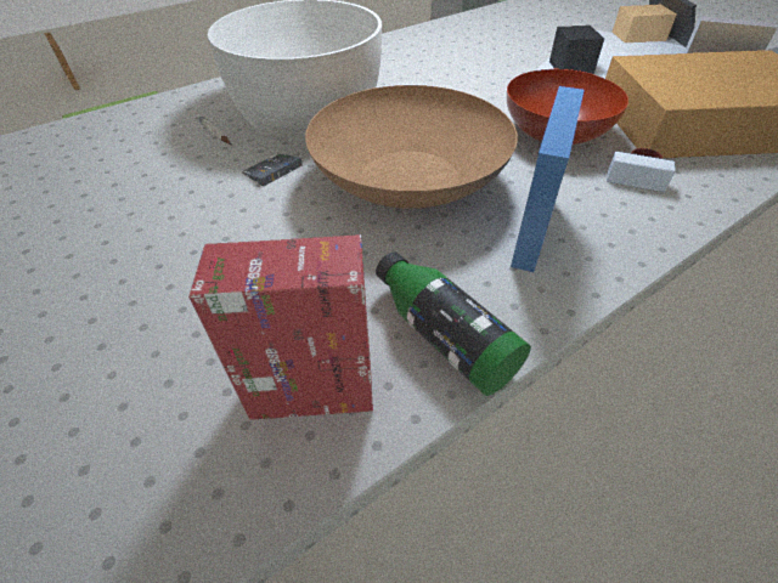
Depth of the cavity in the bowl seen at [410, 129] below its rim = 6.3cm
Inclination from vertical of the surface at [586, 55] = 0°
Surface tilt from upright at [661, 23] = 0°
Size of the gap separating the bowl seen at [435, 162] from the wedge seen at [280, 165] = 4.8cm
